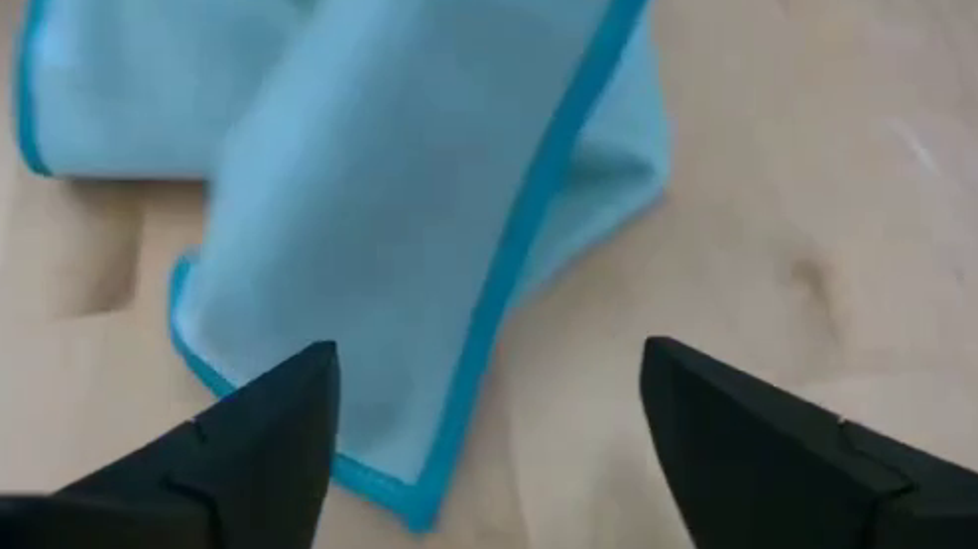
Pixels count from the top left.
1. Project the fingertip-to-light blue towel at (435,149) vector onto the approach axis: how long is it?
Around 2.8 centimetres to go.
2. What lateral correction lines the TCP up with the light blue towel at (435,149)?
Just about 0.9 centimetres left.
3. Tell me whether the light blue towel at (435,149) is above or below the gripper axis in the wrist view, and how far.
3.1 centimetres up.
